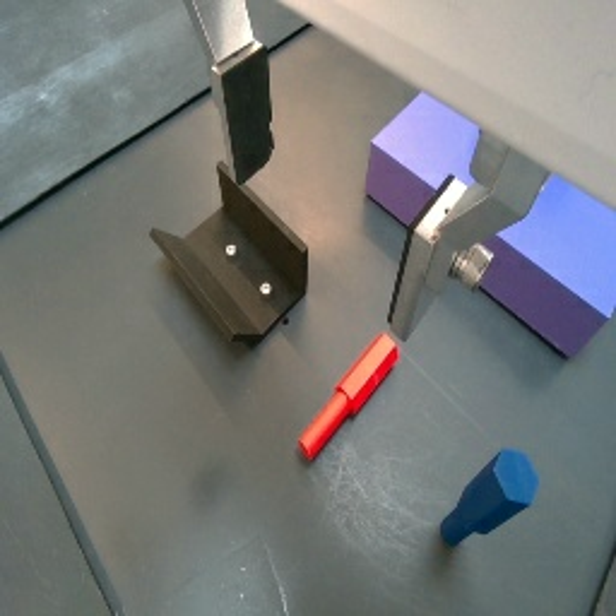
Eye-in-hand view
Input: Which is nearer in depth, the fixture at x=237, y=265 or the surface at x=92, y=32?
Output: In this photo, of the fixture at x=237, y=265 and the surface at x=92, y=32, the one closer to the camera is the fixture at x=237, y=265.
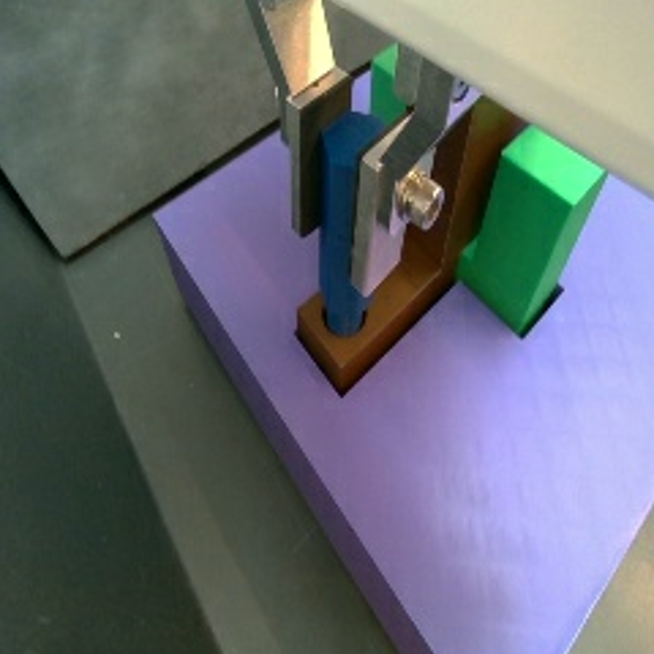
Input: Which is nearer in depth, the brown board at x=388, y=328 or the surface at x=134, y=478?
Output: In this photo, of the brown board at x=388, y=328 and the surface at x=134, y=478, the one closer to the camera is the brown board at x=388, y=328.
